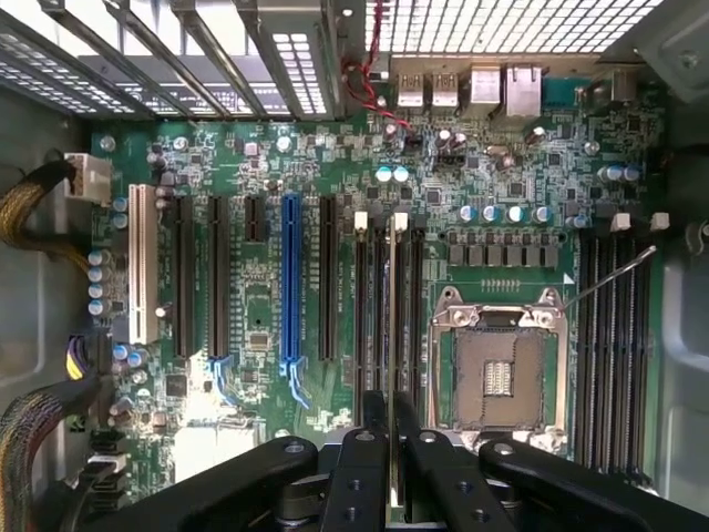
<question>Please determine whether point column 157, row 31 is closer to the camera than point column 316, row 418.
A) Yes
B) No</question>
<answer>A</answer>
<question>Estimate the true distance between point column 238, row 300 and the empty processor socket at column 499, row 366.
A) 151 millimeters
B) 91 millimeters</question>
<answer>A</answer>
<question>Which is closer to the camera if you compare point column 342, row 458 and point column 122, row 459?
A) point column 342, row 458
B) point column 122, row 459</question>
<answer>A</answer>
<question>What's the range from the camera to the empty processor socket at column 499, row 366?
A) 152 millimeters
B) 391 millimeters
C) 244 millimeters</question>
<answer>C</answer>
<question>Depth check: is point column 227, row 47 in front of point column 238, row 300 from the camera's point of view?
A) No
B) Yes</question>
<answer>B</answer>
